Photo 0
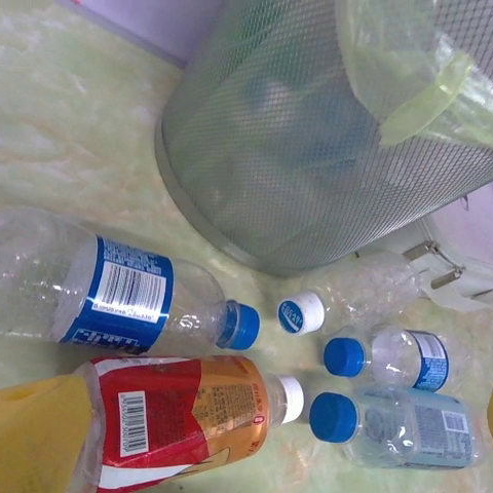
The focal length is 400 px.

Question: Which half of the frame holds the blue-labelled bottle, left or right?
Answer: left

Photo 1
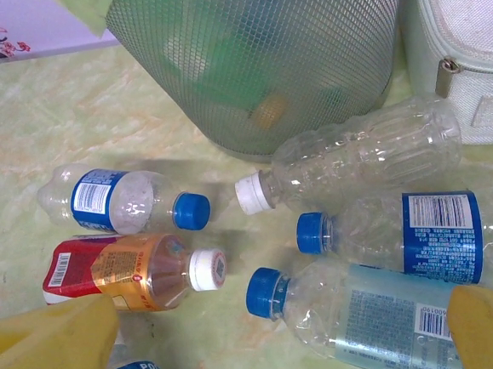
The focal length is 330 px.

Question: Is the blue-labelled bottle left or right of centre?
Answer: right

